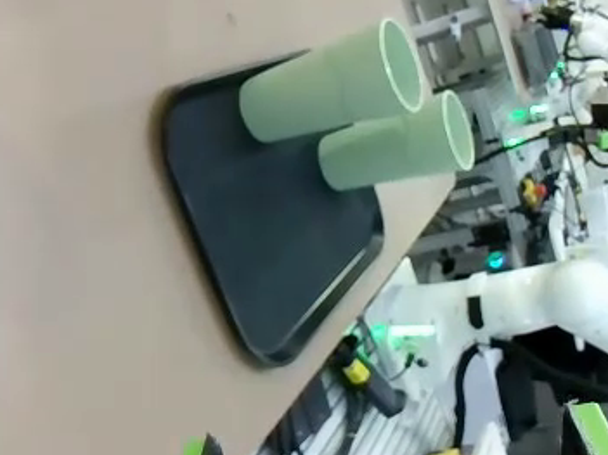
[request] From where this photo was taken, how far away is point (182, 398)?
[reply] 45.9 centimeters.
